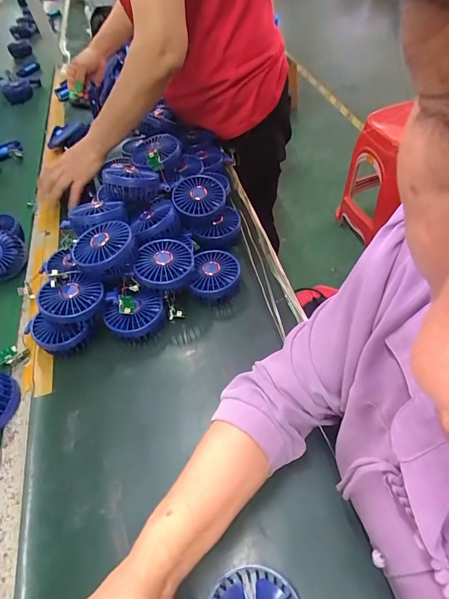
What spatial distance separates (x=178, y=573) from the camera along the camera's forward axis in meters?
0.29

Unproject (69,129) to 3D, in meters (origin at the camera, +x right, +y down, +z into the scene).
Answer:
(-0.367, -0.401, 0.886)

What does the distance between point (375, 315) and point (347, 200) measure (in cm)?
140.7

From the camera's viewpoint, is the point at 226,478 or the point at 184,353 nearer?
the point at 226,478

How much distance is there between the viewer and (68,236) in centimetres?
56.0

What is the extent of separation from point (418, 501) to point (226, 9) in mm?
782

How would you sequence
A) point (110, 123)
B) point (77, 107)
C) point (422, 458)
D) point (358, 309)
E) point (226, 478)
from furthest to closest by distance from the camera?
point (77, 107), point (110, 123), point (226, 478), point (358, 309), point (422, 458)

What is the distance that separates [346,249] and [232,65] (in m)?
1.03

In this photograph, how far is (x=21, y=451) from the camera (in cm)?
46.6

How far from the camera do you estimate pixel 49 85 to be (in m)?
1.13

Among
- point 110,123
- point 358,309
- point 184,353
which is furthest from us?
point 110,123

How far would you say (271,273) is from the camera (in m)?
0.63

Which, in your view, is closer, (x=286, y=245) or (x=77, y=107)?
(x=77, y=107)

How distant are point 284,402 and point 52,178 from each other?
0.63 metres

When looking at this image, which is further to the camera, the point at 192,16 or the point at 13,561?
the point at 192,16

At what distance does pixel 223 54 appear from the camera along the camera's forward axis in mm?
727

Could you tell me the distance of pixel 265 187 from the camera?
1.00 m

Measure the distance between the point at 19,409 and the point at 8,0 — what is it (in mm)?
1453

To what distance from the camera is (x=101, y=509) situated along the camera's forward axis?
1.374 feet

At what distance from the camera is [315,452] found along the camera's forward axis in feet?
1.41

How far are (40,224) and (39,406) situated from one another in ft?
1.66

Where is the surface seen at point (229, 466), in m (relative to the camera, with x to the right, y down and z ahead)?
(0.005, 0.153, 0.342)

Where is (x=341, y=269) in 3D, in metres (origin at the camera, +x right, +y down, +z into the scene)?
(0.495, -0.128, 1.585)
